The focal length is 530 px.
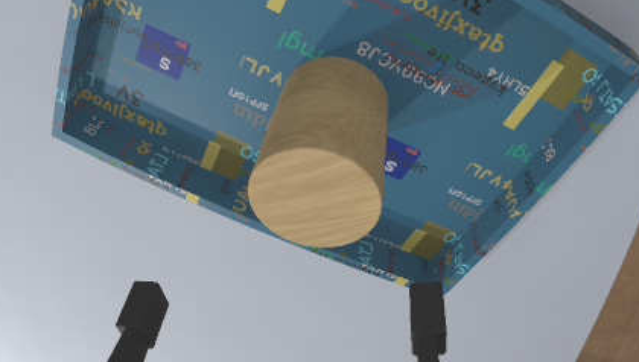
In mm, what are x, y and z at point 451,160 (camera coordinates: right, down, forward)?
(70, -11, 274)

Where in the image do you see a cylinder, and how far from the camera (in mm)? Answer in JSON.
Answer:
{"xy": [323, 155], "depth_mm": 191}

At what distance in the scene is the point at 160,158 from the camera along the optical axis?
0.955 feet

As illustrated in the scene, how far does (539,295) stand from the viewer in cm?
34.5

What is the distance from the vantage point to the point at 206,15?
0.239 m

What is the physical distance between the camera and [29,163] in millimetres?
329

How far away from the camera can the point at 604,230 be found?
0.298 m

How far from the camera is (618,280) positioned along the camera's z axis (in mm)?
1457

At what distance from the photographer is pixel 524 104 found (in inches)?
9.64

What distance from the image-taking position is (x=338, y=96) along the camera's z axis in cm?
21.7
